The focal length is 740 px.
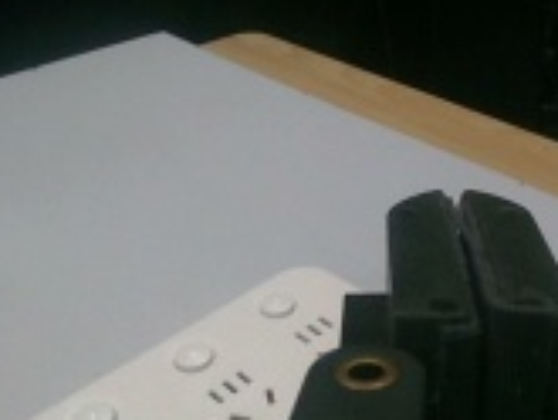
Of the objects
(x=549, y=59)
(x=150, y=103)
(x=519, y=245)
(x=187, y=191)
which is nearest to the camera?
(x=519, y=245)

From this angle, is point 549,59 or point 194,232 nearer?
point 194,232

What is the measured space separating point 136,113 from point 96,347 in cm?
25.5

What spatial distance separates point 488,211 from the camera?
9.6cm

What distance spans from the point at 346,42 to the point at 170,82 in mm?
1062

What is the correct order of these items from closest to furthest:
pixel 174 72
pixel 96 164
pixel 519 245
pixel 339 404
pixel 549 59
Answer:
pixel 339 404 → pixel 519 245 → pixel 96 164 → pixel 174 72 → pixel 549 59

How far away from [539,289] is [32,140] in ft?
1.641

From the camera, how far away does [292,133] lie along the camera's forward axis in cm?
52.3

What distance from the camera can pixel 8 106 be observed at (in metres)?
0.584

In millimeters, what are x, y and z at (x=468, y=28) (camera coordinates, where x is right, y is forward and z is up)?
(454, 1710, 432)

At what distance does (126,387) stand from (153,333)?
0.071 m

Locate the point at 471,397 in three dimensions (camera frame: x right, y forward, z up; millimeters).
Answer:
(20, 74, -19)

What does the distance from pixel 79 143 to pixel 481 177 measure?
27.5cm

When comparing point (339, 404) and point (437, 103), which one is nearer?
point (339, 404)

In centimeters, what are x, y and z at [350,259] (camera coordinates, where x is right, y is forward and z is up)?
(3.9, 39.3, -2.6)

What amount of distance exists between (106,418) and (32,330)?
10.8 cm

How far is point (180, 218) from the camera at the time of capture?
43.7 cm

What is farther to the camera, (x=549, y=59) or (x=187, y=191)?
(x=549, y=59)

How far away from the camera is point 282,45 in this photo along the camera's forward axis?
0.741 meters

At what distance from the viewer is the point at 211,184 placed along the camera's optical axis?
1.539 feet

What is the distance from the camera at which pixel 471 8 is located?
66.12 inches

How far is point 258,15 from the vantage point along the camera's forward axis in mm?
1369

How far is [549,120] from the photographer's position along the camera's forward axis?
195.8 centimetres
